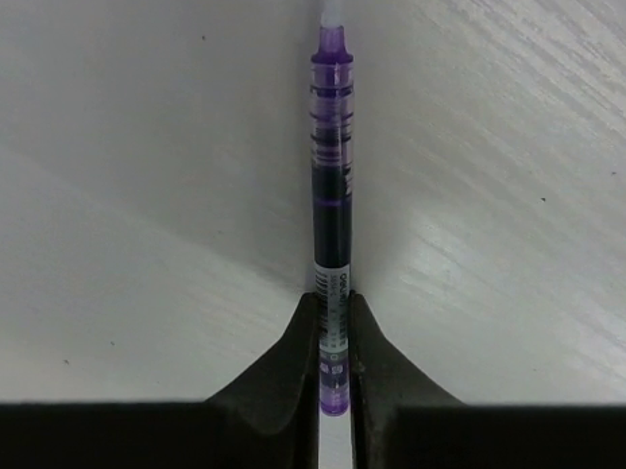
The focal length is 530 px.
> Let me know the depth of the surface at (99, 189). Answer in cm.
Around 13.6 centimeters
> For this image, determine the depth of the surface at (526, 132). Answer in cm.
Around 12.0 centimeters
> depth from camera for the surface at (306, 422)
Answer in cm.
Around 6.5 centimeters
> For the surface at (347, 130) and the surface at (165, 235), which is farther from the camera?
The surface at (165, 235)
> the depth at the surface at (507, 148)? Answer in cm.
Around 12.3 centimeters
